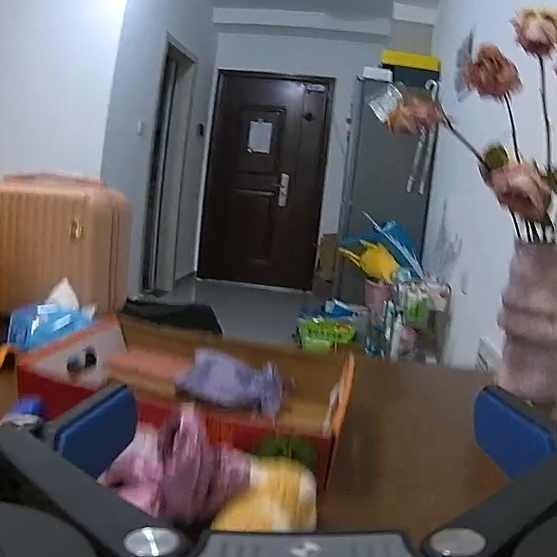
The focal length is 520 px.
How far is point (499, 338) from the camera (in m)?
1.535
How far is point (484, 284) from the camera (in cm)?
177.9
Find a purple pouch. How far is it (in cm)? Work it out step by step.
Pixel: (218, 379)
Edges: (187, 372), (282, 393)
Span in pixels = sqrt((282 - 187)**2 + (393 - 372)**2) = 97 px
Actual span ~ 11.5 cm
Depth = focal length * actual span / span in pixels = 520 * 11.5 / 97 = 61.6 cm
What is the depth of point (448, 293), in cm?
224.0
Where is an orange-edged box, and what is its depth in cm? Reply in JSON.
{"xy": [140, 354], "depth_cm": 64.9}
